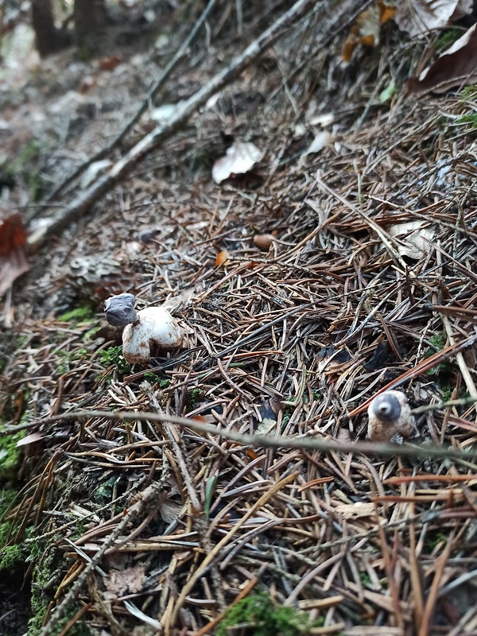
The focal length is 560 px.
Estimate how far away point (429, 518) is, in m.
0.160
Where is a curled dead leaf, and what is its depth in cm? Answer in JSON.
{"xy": [236, 160], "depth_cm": 33.6}
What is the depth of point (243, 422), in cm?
19.9
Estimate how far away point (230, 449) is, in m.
0.188
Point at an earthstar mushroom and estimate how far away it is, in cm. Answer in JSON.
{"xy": [142, 327], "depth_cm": 21.5}
